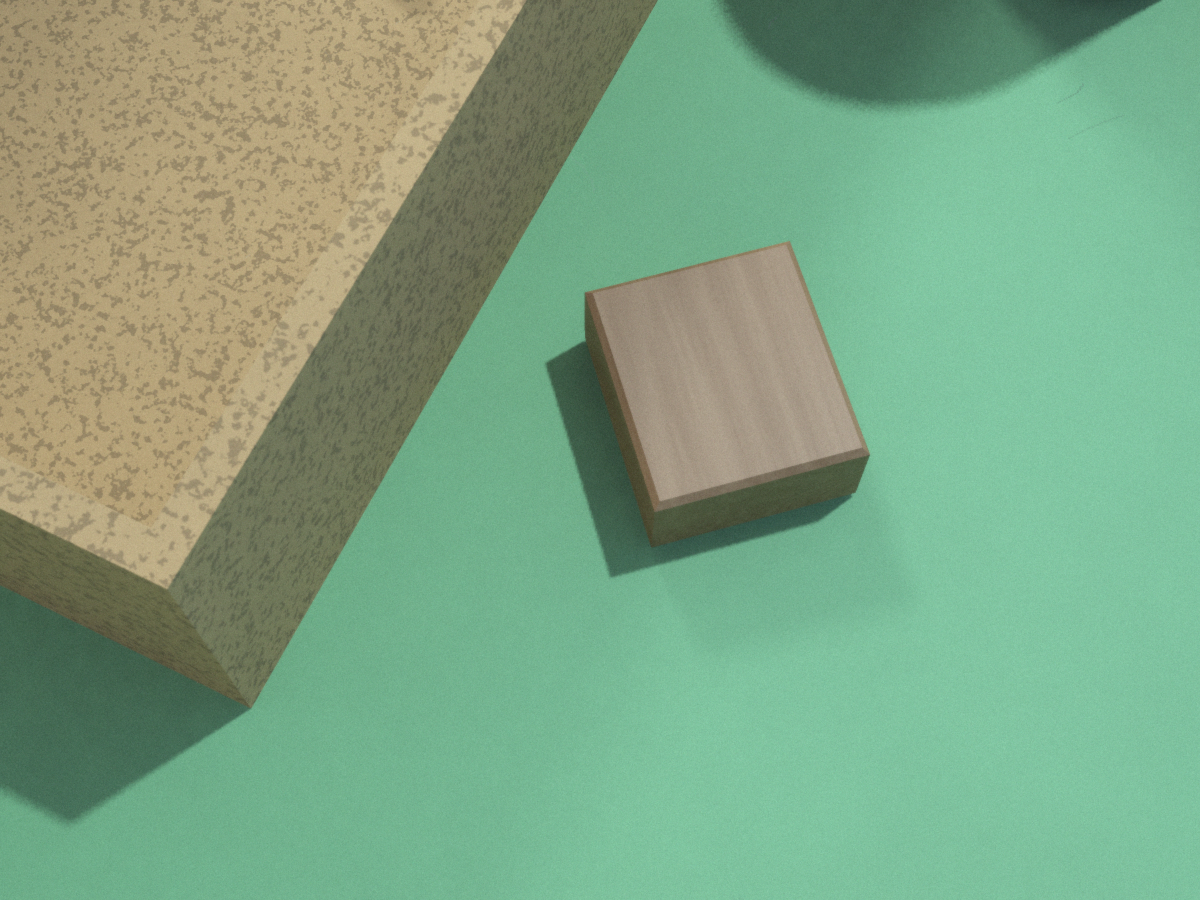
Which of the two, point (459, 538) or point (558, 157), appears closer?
point (459, 538)

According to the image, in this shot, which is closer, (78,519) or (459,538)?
(78,519)

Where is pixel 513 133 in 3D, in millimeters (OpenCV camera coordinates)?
(-17, -64, 350)

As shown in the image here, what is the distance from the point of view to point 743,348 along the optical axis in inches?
13.87

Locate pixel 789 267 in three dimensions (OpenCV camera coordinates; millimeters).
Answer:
(39, -38, 360)

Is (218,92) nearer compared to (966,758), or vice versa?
(966,758)

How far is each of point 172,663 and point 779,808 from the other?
0.401ft

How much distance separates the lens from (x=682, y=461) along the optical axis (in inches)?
13.48

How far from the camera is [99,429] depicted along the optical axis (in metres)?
0.37

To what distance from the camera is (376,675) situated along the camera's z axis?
34.9 centimetres

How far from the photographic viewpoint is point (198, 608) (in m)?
0.29

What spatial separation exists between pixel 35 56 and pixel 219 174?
0.181 feet

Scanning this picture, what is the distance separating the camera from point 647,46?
40.9 cm

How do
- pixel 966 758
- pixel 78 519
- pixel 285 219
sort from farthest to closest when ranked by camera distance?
pixel 285 219 > pixel 966 758 > pixel 78 519

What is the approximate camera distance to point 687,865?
335 mm

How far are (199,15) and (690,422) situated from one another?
0.525 feet

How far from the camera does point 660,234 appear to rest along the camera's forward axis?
1.277ft

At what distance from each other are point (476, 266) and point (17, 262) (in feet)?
0.34

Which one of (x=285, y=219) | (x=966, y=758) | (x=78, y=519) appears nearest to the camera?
(x=78, y=519)

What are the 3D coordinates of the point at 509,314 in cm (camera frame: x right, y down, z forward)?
(-2.0, -3.0, 38.1)

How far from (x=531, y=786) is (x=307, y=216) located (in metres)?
0.14

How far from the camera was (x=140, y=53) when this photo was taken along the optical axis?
40.4 centimetres

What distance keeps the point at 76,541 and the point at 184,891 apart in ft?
0.28
